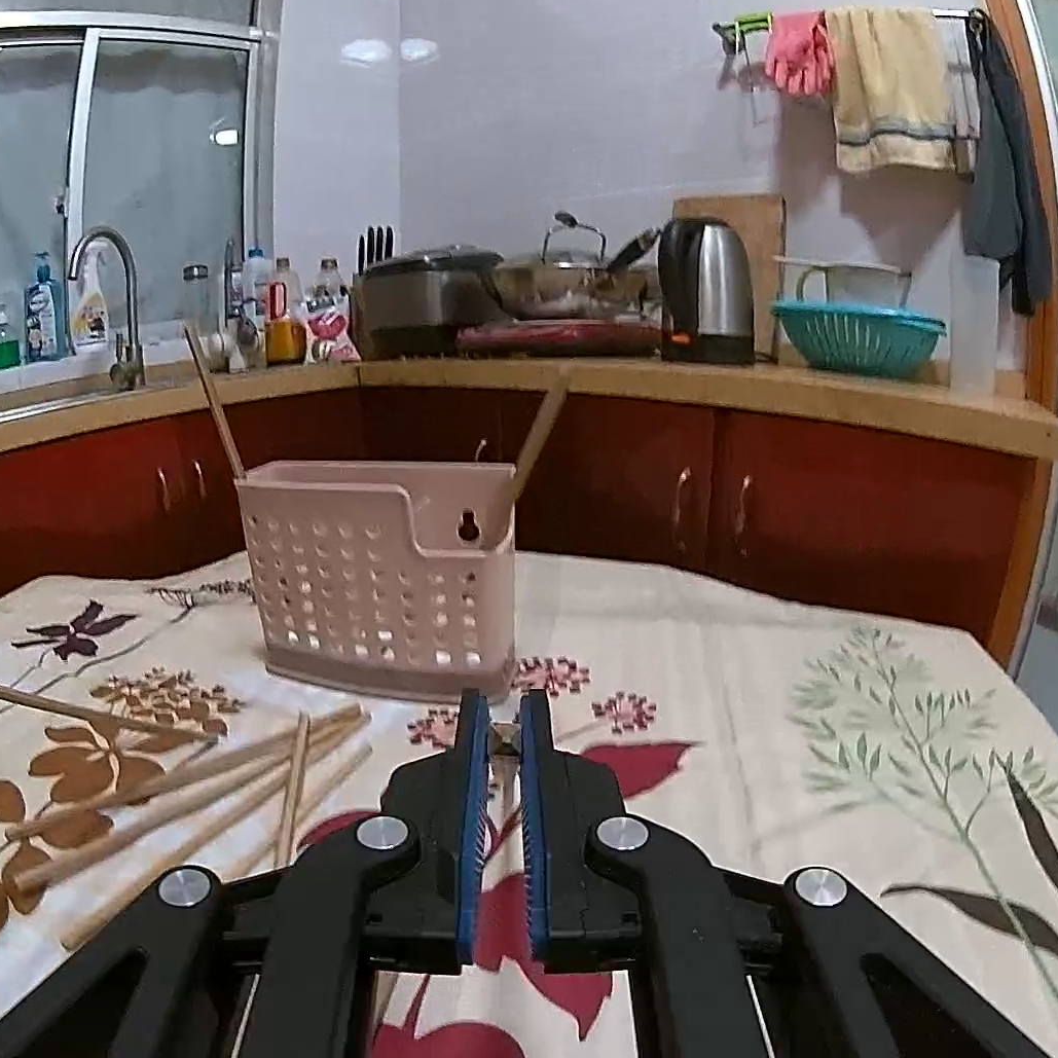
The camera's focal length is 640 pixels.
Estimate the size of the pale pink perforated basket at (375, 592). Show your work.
Actual size: about 15.9 cm
Edge pixels: (376, 463), (376, 695)
Apparent size = 695 - 463 = 232 px
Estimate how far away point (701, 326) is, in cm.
84.5
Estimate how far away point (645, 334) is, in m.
1.100
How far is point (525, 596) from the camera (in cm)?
58.8
